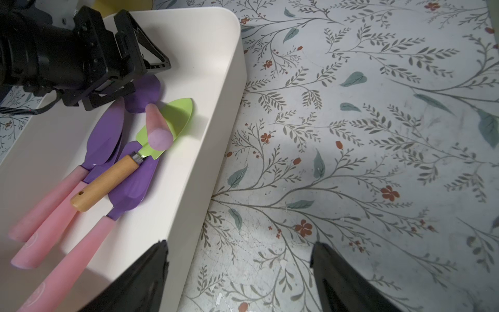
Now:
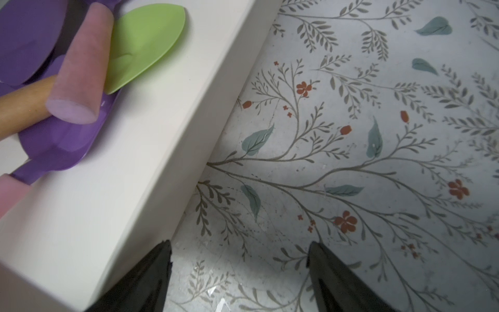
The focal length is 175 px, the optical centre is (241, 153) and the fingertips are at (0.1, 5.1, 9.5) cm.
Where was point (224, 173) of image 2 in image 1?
[217, 202]
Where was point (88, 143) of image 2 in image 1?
[144, 191]
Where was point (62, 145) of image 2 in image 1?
[130, 195]
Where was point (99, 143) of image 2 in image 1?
[150, 191]
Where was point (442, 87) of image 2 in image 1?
[365, 119]
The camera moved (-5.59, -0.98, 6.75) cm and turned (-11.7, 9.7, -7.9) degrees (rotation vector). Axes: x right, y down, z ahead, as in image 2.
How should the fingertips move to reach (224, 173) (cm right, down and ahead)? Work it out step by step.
Same point in image 1: (217, 202)
Lens distortion: small
Without the rotation = (217, 202) rotated by (11.7, -9.7, 7.9) degrees = (183, 160)
Parallax in x = 183 - 224 = -41 px
Pixels from centre = 183 - 241 = -58 px
Depth = (focal length × move right - pixels from centre × move ahead) / parallax = (175 × (-5.59) - (-58) × 6.75) / (-41) = (-978.25 - (-391.5)) / (-41) = -586.75 / (-41) = 14.3 cm
Right of the camera = (x - centre x) × depth / focal length = (224 - 241) × 14.3 / 175 = -1.4 cm
Down from the camera = (y - centre y) × depth / focal length = (173 - 153) × 14.3 / 175 = 1.6 cm
Offset = (right, down, depth) - fingertips = (-1.4, 1.6, 14.3) - (0.1, 5.1, 9.5) = (-1.5, -3.5, 4.8) cm
Between the fingers? no
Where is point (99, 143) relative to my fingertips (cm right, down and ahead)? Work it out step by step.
Same point in image 1: (150, 191)
Lens distortion: small
Without the rotation = (150, 191) rotated by (11.7, -9.7, 7.9) degrees = (108, 141)
Parallax in x = 108 - 99 = 9 px, too small to triangulate
Estimated depth ≈ 11.5 cm
Right of the camera = (x - centre x) × depth / focal length = (99 - 241) × 11.5 / 175 = -9.3 cm
Down from the camera = (y - centre y) × depth / focal length = (143 - 153) × 11.5 / 175 = -0.7 cm
Offset = (right, down, depth) - fingertips = (-9.3, -0.7, 11.5) - (0.1, 5.1, 9.5) = (-9.4, -5.8, 2.0) cm
Between the fingers? no
